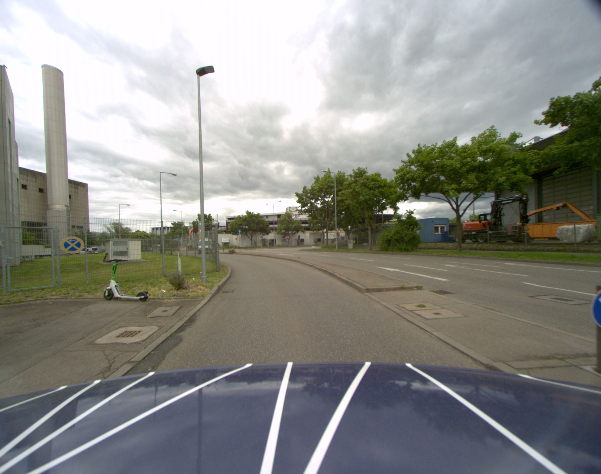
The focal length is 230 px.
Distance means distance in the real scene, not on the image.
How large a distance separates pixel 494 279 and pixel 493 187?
380 inches

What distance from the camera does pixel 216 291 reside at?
7.69 metres

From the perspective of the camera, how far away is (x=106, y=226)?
27.4 feet

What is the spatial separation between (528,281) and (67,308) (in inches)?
572

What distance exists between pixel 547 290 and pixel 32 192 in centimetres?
12016

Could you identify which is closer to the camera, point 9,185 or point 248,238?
point 9,185

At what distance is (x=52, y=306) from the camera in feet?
19.4

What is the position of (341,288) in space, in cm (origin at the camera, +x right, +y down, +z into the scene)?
(144, 182, 817)

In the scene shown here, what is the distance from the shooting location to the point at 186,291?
7361mm

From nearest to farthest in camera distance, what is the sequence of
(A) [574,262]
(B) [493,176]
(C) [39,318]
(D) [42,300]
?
(C) [39,318] → (D) [42,300] → (A) [574,262] → (B) [493,176]

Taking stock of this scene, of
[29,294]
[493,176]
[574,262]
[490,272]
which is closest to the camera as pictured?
[29,294]

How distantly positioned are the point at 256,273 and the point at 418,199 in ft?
53.5

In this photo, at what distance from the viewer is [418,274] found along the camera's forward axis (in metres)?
10.6

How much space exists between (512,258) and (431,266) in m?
5.70

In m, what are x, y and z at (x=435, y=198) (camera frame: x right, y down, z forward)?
(11.07, -3.13, 19.72)

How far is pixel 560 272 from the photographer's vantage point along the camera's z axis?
10.4 meters

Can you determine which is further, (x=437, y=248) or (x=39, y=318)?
(x=437, y=248)

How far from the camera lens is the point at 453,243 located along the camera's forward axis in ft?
82.7

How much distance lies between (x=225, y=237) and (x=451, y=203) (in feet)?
202

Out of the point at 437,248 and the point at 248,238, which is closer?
the point at 437,248

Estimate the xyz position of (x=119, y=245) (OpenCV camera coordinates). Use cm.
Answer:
(-1392, 68, 1699)

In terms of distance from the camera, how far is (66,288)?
7827mm

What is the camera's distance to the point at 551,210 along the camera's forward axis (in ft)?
90.6
